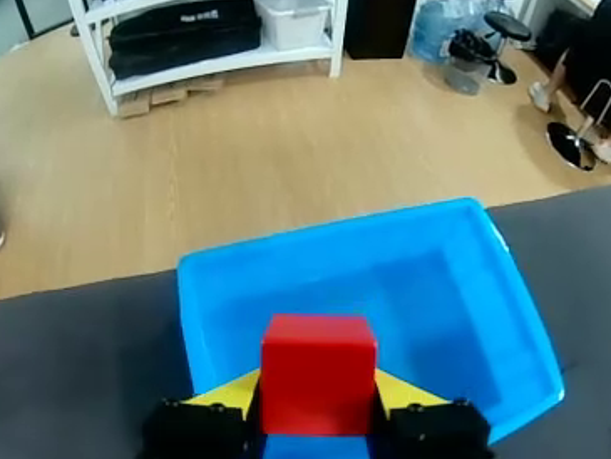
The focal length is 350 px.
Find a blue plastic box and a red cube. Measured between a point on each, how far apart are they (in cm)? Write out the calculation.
Blue plastic box: pixel (431, 275), depth ≈ 29.4 cm
Red cube: pixel (317, 379), depth ≈ 10.2 cm
Difference in the image plane ≈ 10.0 cm
Depth difference = 29.4 − 10.2 = 19.2 cm
Distance = √(difference in the image plane² + depth difference²) = √(10.0² + 19.2²) = 21.6 cm
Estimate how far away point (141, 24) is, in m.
1.25
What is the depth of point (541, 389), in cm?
19.3
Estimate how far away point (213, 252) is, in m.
0.22
